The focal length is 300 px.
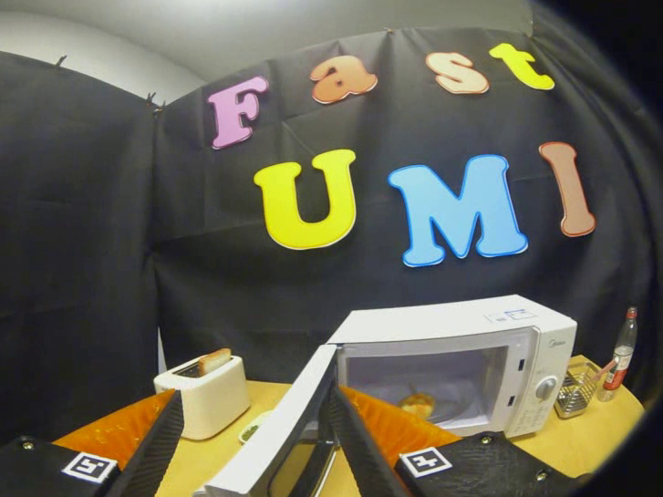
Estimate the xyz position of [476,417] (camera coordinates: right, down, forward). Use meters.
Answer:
(0.289, 0.324, 0.409)

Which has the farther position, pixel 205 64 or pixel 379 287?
pixel 205 64

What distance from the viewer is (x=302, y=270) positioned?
837 mm

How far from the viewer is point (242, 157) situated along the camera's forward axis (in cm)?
92.5

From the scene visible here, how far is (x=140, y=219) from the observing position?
0.87 metres

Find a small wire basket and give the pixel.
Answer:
(576, 388)

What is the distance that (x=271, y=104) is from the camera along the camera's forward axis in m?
0.92

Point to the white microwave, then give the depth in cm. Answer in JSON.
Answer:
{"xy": [490, 336], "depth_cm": 37.2}

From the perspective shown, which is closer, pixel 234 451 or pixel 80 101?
pixel 234 451

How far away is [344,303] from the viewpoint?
0.80 metres

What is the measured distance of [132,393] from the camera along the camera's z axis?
681 millimetres

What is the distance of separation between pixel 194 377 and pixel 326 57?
3.886ft

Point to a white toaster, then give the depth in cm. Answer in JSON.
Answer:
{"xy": [204, 396], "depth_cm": 44.6}

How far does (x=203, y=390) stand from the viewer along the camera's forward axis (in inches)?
17.53

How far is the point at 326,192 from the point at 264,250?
26.5cm

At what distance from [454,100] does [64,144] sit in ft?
3.92

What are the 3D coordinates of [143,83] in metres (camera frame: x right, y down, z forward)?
(-1.122, -1.326, 1.405)

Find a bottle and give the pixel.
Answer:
(621, 357)

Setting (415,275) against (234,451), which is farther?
(415,275)

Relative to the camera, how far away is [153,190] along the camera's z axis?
0.94 meters

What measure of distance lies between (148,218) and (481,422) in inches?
45.31
